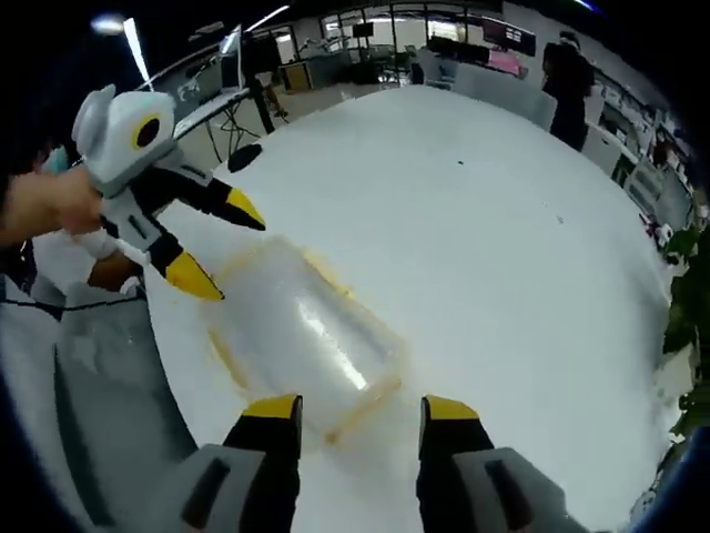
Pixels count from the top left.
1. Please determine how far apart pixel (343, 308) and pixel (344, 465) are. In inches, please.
Around 6.5 in.
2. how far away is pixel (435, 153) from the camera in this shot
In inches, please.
15.3 in or so.
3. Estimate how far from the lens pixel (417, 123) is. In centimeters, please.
It's roughly 47.3 cm from the lens.
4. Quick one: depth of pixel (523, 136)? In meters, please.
It's roughly 0.446 m from the lens.
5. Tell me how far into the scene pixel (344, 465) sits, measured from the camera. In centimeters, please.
The depth is 17.0 cm.
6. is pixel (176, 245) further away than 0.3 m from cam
No.
